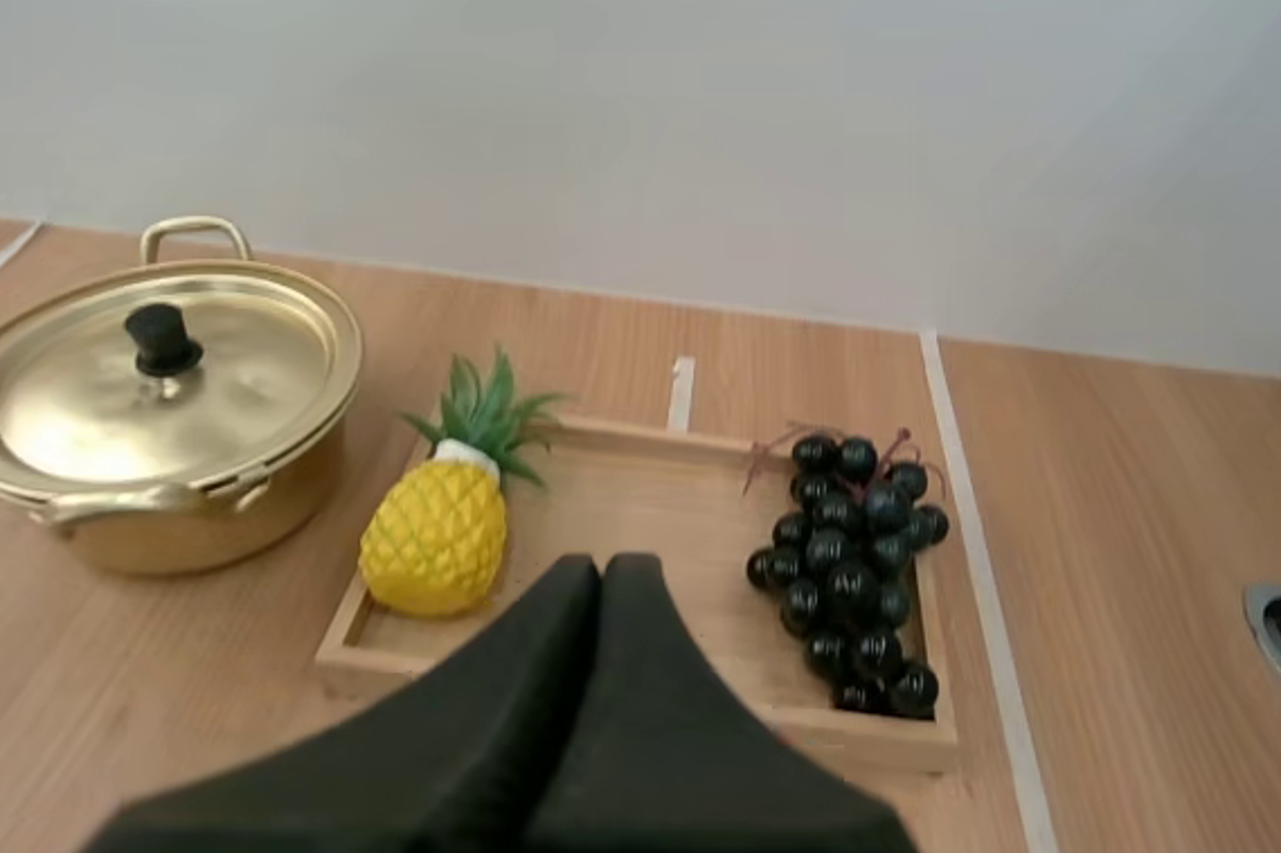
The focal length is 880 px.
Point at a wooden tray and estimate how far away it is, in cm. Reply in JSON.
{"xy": [633, 489], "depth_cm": 45.6}
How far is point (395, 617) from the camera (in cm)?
38.1
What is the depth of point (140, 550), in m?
0.367
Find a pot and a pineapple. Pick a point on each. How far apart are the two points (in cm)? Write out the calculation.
Pot: pixel (163, 406), depth ≈ 37.6 cm
Pineapple: pixel (433, 545), depth ≈ 35.1 cm
Gap in the image plane ≈ 13.7 cm
Depth gap = 37.6 - 35.1 = 2.5 cm
Distance = √(gap in the image plane² + depth gap²) = √(13.7² + 2.5²) = 13.9 cm
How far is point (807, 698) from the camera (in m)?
0.375
